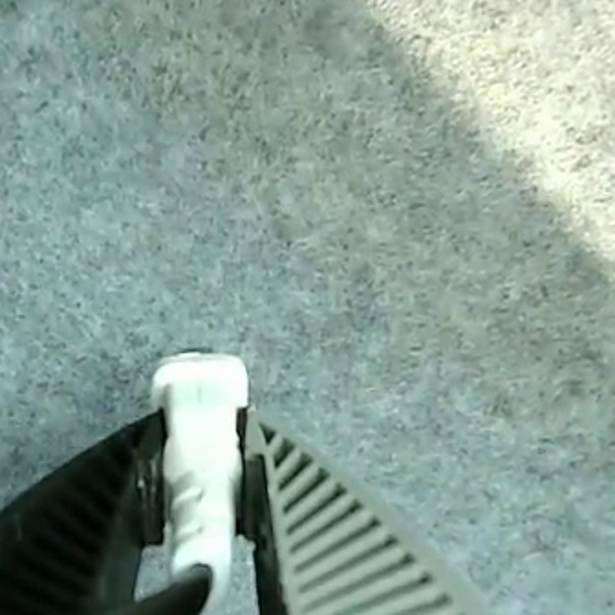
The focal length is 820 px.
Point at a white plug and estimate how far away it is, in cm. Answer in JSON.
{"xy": [198, 405], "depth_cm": 13.0}
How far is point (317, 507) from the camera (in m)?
0.106
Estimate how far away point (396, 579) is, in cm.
9.3
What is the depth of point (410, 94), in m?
0.151
